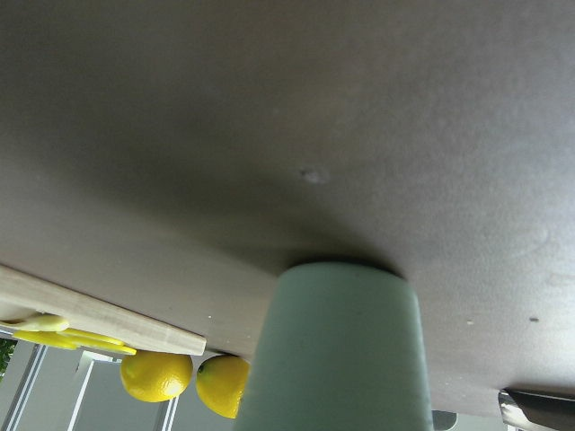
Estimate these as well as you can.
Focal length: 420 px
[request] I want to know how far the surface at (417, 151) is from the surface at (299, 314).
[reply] about 7.0 cm
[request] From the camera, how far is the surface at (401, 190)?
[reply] about 10.4 cm
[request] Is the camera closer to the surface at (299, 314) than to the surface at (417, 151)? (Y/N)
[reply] N
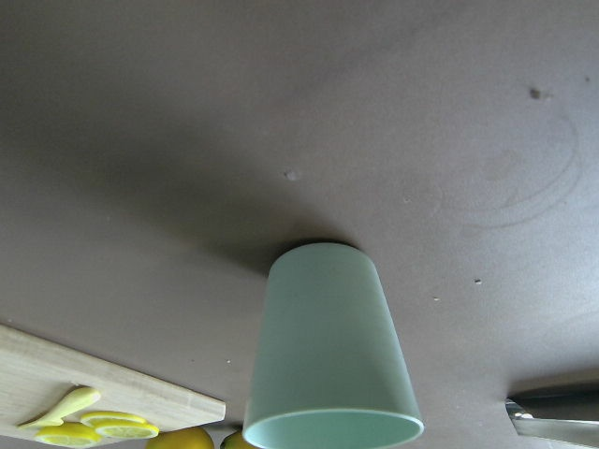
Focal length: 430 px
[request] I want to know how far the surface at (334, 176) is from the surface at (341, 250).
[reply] about 4.5 cm
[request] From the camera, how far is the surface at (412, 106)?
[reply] about 15.3 cm
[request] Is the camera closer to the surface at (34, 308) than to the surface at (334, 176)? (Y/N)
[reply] N
